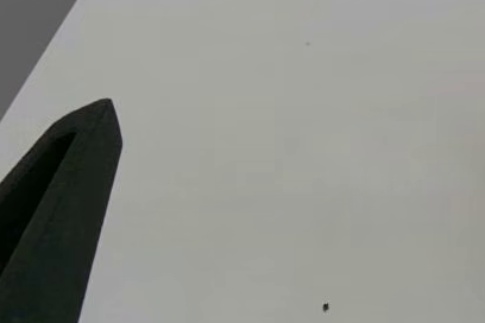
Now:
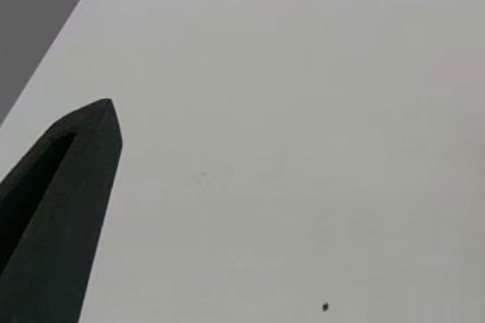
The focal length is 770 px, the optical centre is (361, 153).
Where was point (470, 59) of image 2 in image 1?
[471, 58]
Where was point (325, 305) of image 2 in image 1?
[325, 306]
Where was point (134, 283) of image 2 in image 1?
[134, 282]
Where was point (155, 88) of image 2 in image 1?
[154, 86]
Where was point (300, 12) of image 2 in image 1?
[300, 10]
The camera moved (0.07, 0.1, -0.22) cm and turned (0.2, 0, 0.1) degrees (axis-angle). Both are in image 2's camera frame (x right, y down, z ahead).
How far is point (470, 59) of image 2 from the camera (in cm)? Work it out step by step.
Same point in image 1: (471, 58)
Lens distortion: small
Corrected for the turn = (471, 58) rotated by (-0.2, 0, -0.1) degrees = (471, 61)
Disparity in y = 61 − 59 = 2 px, too small to triangulate
Estimated depth ≈ 53.2 cm
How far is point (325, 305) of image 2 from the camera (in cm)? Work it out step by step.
Same point in image 1: (325, 306)
Lens distortion: small
Corrected for the turn = (325, 306) rotated by (-0.2, 0, -0.1) degrees = (325, 309)
Disparity in y = 309 − 305 = 4 px, too small to triangulate
Estimated depth ≈ 37.0 cm
